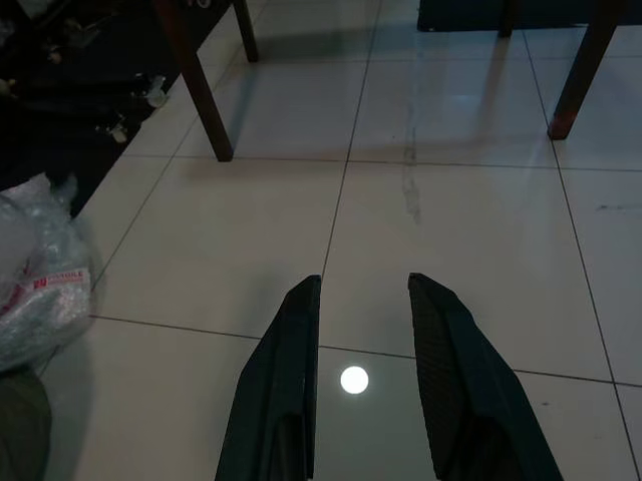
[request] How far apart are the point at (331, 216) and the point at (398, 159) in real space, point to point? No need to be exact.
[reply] 270 mm
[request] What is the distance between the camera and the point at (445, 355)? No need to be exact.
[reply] 79 mm
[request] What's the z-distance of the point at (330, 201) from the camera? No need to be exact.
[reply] 1049 mm
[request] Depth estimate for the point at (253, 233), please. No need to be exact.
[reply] 1008 mm
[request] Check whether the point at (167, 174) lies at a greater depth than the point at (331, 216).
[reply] Yes
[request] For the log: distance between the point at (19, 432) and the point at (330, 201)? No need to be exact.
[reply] 780 mm
